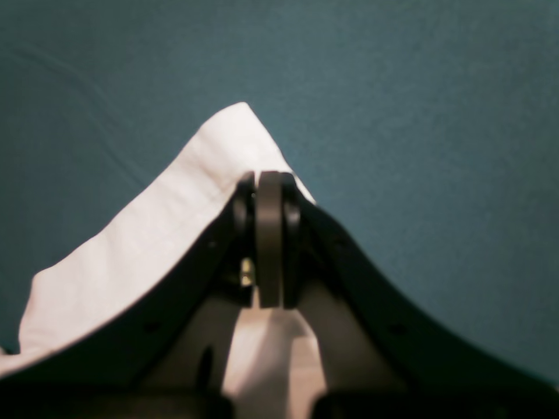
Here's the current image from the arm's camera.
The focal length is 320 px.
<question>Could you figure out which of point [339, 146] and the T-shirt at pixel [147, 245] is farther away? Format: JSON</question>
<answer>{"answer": "T-shirt at pixel [147, 245]"}</answer>
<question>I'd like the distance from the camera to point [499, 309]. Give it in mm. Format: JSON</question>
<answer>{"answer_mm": 118}</answer>
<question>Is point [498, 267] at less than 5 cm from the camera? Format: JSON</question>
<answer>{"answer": false}</answer>
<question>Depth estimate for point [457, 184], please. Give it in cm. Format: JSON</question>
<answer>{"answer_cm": 12.3}</answer>
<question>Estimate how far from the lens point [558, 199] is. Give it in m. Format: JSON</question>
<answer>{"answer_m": 0.112}</answer>
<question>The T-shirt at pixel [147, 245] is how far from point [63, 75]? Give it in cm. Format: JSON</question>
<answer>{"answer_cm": 12.5}</answer>
